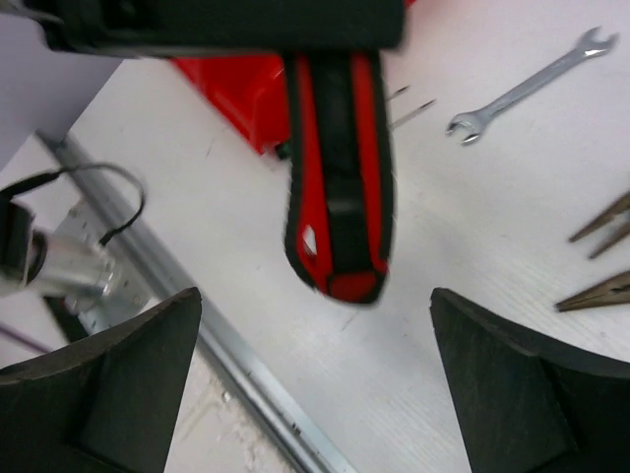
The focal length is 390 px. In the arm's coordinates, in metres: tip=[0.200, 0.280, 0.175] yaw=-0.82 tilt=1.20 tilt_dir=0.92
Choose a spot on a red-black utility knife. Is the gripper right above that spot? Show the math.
Red-black utility knife: at (340, 177)
Where the gripper would land: (407, 337)
Offset right in the image ≈ 0.021 m (measured parallel to the ground, though from here the point appears left of the landing spot)
Offset up in the image ≈ 0.035 m
Image right, in the arm's axes = (cos(yaw), sin(yaw)) = (cos(-0.82), sin(-0.82)) = (0.682, -0.731)
Image up, in the arm's axes = (-sin(yaw), cos(yaw)) = (0.731, 0.682)
Move = offset right × image right + offset up × image up = 0.021 × (0.682, -0.731) + 0.035 × (0.731, 0.682) = (0.040, 0.009) m
New position = tip + move = (0.200, 0.280) + (0.040, 0.009) = (0.240, 0.289) m
Length of the move = √(0.040² + 0.009²) = 0.041 m
Lined up (within 0.02 m)? 0.041 ≥ 0.02, so no
